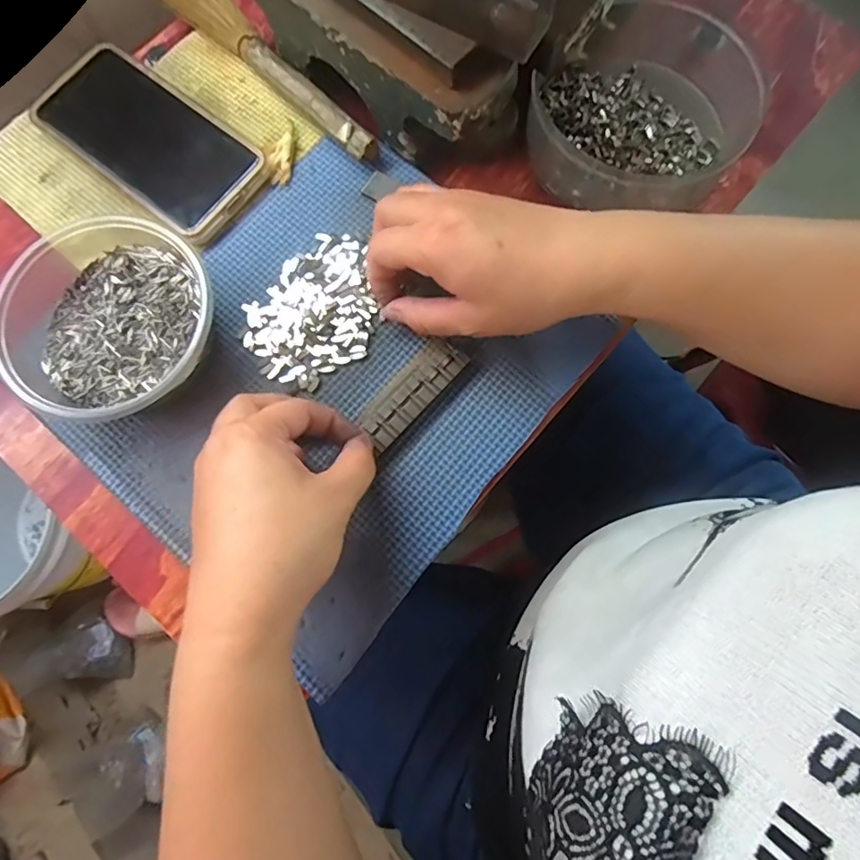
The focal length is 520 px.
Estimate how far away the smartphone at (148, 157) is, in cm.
34.2
